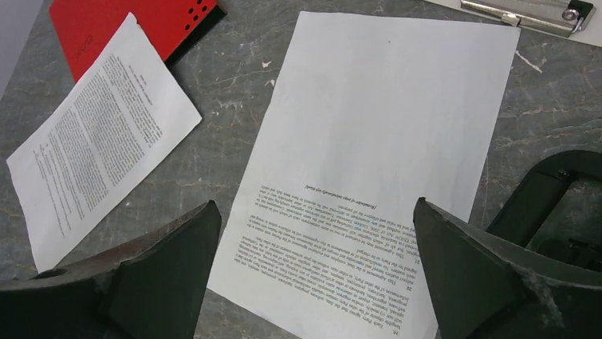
Prompt: Please estimate the fingertips' distance from the metal clip at pixel (529,9). A rough figure will do.
Response: 26 centimeters

Prompt: Measure the sideways offset of the folder at pixel (172,3) from the jaws. A rough figure will do.
Response: left: 18 centimeters

Prompt: Gripper aimed at the sheet at pixel (374,140), within 4 centimeters? Reply YES or NO.
Response: NO

